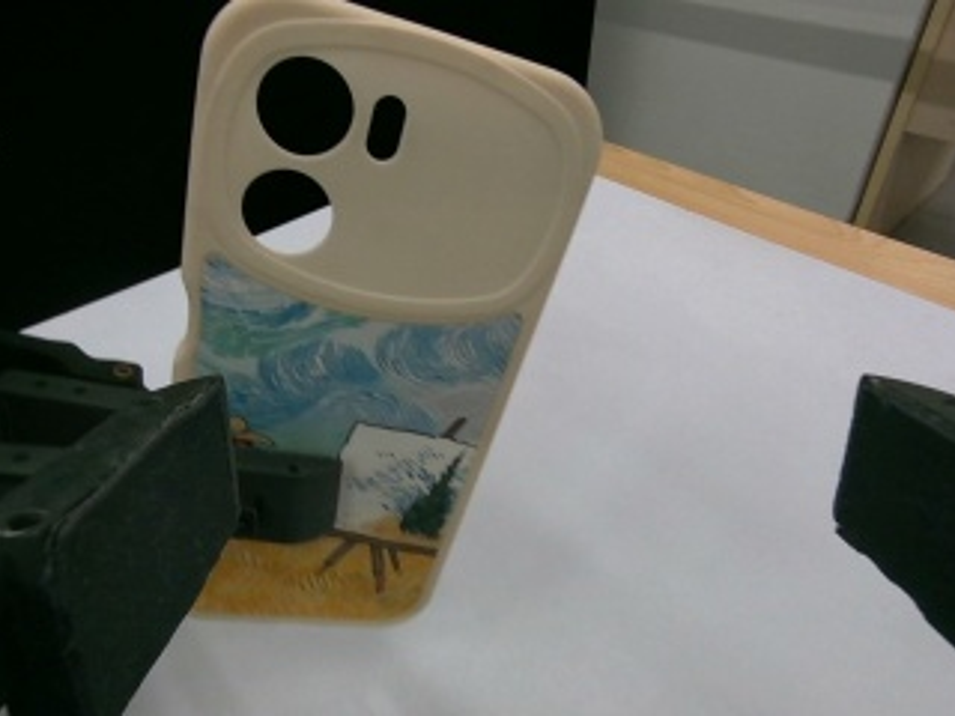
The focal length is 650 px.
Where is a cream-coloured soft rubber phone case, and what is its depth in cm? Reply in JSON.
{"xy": [359, 332], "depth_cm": 14.6}
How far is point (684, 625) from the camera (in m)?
0.240
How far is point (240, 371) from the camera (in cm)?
14.7
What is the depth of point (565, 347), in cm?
36.5
